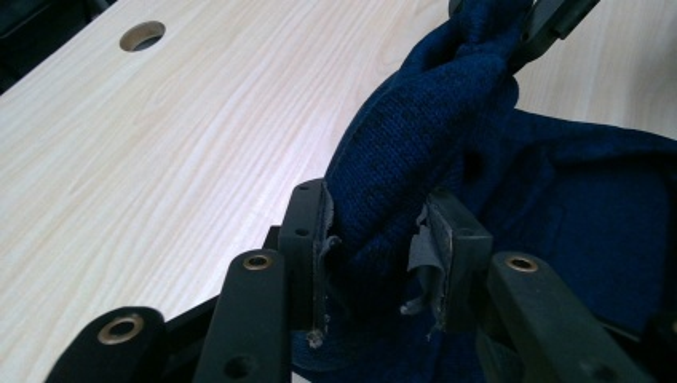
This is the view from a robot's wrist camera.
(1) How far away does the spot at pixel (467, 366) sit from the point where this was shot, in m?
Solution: It's about 0.161 m away.
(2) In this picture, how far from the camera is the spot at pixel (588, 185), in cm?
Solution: Maybe 20.5 cm.
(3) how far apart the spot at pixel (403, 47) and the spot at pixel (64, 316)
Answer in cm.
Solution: Around 31.3 cm, point to point.
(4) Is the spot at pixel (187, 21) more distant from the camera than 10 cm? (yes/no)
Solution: Yes
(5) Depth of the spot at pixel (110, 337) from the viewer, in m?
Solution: Its depth is about 0.055 m.
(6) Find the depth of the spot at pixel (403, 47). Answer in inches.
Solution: Depth: 11.6 in.
